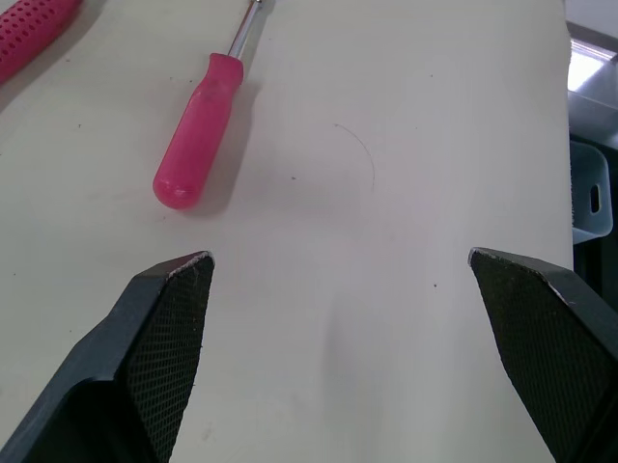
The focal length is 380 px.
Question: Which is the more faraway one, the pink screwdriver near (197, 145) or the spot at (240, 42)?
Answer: The spot at (240, 42)

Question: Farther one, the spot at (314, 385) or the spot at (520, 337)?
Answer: The spot at (314, 385)

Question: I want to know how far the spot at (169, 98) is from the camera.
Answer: 0.191 metres

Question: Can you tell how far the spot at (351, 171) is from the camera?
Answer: 0.195 metres

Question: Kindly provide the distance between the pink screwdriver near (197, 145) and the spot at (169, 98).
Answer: 0.042 metres

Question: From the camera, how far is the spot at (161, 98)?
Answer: 0.191 metres

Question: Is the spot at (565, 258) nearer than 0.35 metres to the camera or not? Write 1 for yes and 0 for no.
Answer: 1

